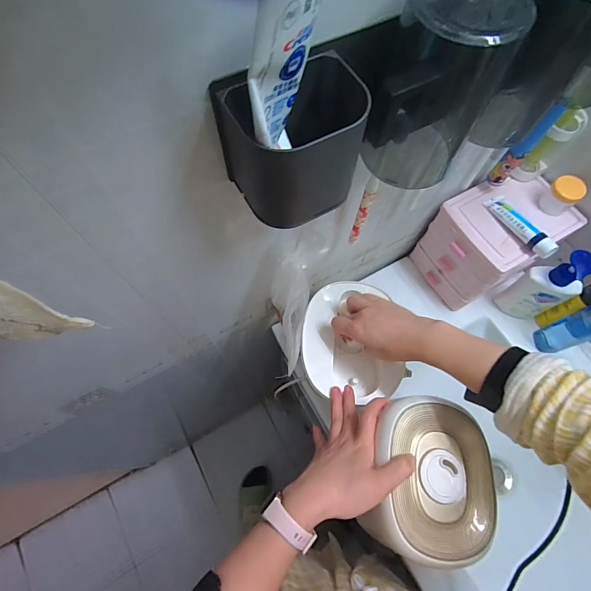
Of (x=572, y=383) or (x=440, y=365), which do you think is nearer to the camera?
(x=572, y=383)

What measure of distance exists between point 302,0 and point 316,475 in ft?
1.188

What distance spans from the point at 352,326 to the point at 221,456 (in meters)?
1.069

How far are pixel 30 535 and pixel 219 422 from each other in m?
0.696

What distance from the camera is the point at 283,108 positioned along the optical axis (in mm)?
184

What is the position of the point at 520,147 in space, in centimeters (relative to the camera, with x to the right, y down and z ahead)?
(28.3, -18.6, 43.7)

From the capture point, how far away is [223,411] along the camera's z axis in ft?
4.270

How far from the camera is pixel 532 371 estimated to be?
0.304 metres

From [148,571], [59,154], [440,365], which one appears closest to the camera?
[59,154]

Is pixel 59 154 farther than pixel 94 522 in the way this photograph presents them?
No

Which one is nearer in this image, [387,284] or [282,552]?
[282,552]

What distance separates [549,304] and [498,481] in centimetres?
32.8

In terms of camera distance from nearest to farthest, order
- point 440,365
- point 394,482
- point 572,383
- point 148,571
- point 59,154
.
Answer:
1. point 59,154
2. point 572,383
3. point 394,482
4. point 440,365
5. point 148,571

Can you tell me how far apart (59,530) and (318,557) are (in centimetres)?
113.6

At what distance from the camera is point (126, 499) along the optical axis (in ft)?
3.966

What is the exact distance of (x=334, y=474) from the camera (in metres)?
0.345

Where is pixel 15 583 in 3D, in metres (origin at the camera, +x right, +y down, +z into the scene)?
(-0.888, 0.912, 1.103)

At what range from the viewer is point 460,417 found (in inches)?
15.25

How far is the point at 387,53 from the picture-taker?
0.747 ft

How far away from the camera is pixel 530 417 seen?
0.298m

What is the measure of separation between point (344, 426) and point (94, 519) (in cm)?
123.2

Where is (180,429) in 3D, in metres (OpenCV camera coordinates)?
(-0.418, 0.488, 1.267)

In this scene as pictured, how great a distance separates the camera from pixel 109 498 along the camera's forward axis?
3.966 ft
